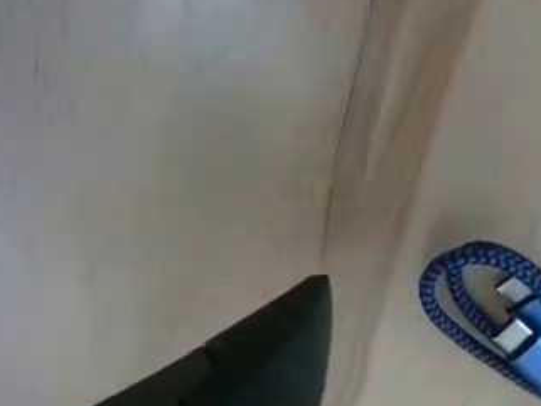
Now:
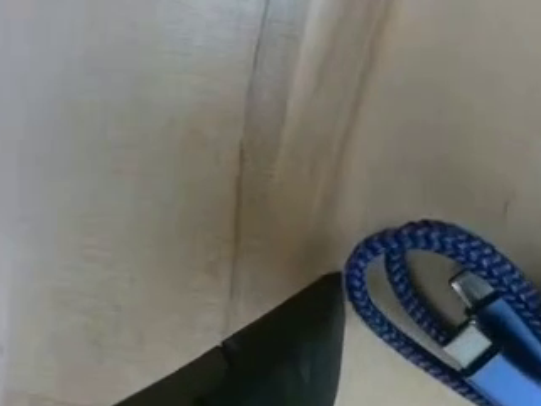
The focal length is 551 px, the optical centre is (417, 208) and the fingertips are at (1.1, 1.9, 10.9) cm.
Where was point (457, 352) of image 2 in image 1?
[503, 342]
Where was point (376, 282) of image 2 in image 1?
[441, 290]
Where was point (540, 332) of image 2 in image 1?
out of view
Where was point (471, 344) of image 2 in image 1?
[514, 335]
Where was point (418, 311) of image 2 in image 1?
[470, 311]
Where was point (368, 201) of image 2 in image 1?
[431, 226]
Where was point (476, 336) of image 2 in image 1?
[518, 329]
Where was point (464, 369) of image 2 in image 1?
[509, 355]
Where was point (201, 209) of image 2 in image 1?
[296, 237]
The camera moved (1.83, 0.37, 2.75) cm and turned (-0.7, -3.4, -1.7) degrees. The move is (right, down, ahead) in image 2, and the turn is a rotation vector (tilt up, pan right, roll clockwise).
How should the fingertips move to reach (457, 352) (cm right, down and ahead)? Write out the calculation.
Match in image 1: (503, 342)
Lens distortion: small
With the camera's turn undone = (503, 342) rotated by (0.7, 3.4, 1.7) degrees = (533, 339)
Shift in x = 533 - 457 = 76 px
Pixels from centre = 533 - 417 = 116 px
Depth = (focal length * move right - pixels from centre * move ahead) / shift = (551 * 1.83 - 116 * 2.75) / 76 = (1008.33 - 319) / 76 = 689.33 / 76 = 9.1 cm
Right of the camera = (x - centre x) * depth / focal length = (457 - 417) * 9.1 / 551 = 0.7 cm
Down from the camera = (y - centre y) * depth / focal length = (352 - 208) * 9.1 / 551 = 2.4 cm
Offset = (right, down, depth) - fingertips = (0.7, 2.4, 9.1) - (1.1, 1.9, 10.9) = (-0.4, 0.5, -1.8) cm
Between the fingers? yes
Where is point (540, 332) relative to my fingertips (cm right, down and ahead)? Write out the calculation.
Match in image 1: out of view, so can't triangulate
Depth by eye: about 9.9 cm
Right of the camera = (x - centre x) * depth / focal length = (540 - 417) * 9.9 / 551 = 2.2 cm
Down from the camera = (y - centre y) * depth / focal length = (332 - 208) * 9.9 / 551 = 2.2 cm
Offset = (right, down, depth) - fingertips = (2.2, 2.2, 9.9) - (1.1, 1.9, 10.9) = (1.1, 0.3, -1.0) cm
Between the fingers? yes
